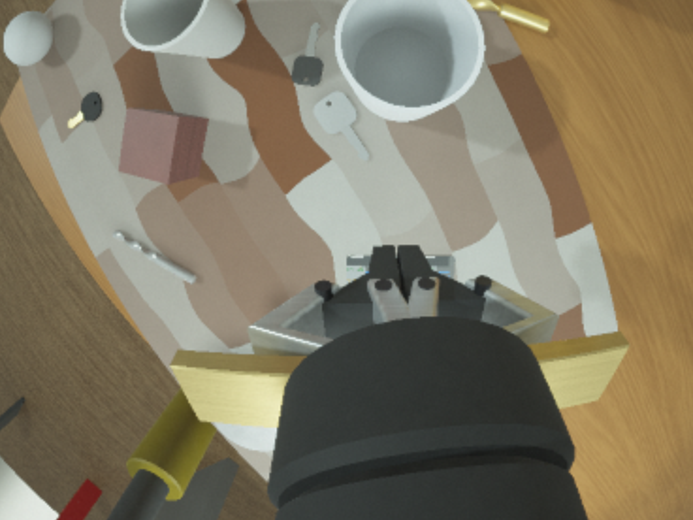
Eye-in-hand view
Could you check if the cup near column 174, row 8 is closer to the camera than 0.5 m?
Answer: Yes.
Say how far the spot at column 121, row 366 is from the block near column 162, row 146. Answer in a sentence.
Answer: The direct distance between the spot at column 121, row 366 and the block near column 162, row 146 works out to 1.587 m.
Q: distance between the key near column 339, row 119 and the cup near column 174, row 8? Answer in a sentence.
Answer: The vector from the key near column 339, row 119 to the cup near column 174, row 8 has a length of 0.153 m.
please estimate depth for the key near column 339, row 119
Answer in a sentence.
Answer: The key near column 339, row 119 has a depth from the camera of 0.255 m.
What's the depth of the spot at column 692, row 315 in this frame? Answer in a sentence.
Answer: The spot at column 692, row 315 has a depth from the camera of 0.281 m.
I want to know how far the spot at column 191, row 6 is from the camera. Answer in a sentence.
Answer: From the viewpoint of this photo, the spot at column 191, row 6 is 0.216 m away.
